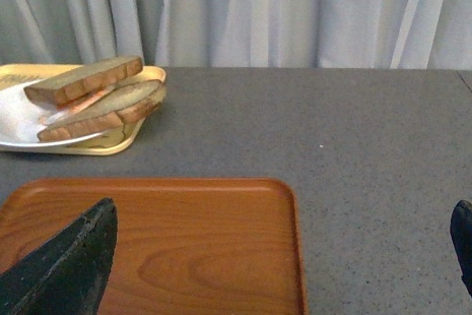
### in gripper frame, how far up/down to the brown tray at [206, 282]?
22.7 centimetres down

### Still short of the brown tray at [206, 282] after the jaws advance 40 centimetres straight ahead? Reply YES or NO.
NO

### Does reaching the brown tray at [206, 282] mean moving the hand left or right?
left

